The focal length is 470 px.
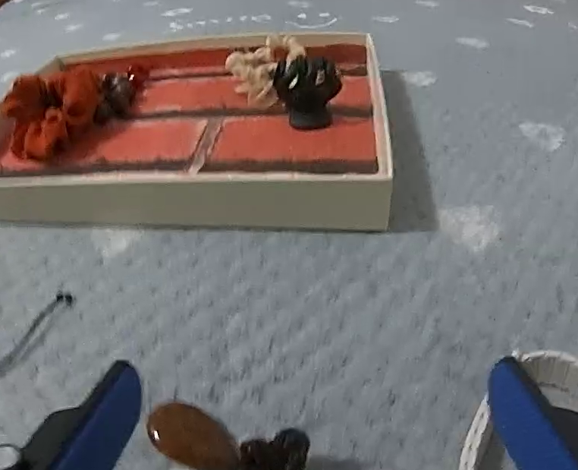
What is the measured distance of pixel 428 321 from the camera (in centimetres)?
20.2

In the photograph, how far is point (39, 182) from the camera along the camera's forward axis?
0.248m

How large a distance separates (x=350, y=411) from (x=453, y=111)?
0.878ft

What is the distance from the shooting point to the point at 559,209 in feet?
0.816

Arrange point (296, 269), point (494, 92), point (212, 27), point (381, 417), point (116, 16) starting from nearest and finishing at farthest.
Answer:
point (381, 417) → point (296, 269) → point (494, 92) → point (212, 27) → point (116, 16)

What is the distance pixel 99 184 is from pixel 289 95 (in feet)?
0.505

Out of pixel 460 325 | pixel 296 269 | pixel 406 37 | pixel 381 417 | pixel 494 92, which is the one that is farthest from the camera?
pixel 406 37

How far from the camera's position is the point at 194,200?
245 millimetres

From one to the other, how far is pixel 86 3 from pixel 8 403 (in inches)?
37.32

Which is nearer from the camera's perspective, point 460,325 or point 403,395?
point 403,395

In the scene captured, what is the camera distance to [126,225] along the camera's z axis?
0.859 feet

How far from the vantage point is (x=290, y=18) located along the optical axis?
0.585m

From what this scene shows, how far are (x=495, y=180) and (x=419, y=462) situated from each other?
191mm

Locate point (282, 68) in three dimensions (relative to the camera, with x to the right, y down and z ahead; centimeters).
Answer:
(-0.5, -12.0, 32.4)

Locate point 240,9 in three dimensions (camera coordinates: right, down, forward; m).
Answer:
(-0.075, -0.338, 0.644)

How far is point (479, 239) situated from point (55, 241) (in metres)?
0.245

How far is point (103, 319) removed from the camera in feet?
0.699

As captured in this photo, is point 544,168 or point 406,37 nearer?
point 544,168

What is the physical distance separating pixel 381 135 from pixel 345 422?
0.176 metres

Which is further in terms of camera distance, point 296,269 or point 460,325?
point 296,269

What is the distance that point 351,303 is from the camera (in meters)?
0.213

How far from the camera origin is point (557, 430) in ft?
0.256

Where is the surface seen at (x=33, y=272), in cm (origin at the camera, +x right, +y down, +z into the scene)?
(-14.7, 2.2, 24.0)
